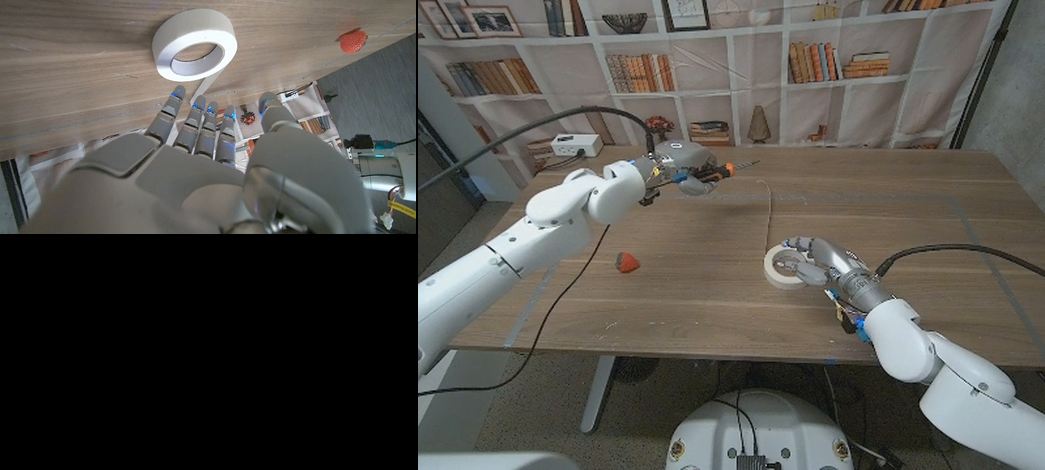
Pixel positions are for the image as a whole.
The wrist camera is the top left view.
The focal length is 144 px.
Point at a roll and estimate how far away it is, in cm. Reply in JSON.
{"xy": [195, 42], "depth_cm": 16.6}
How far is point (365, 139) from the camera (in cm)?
28.3
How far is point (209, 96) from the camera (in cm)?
48.4
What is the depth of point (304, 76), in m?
0.62
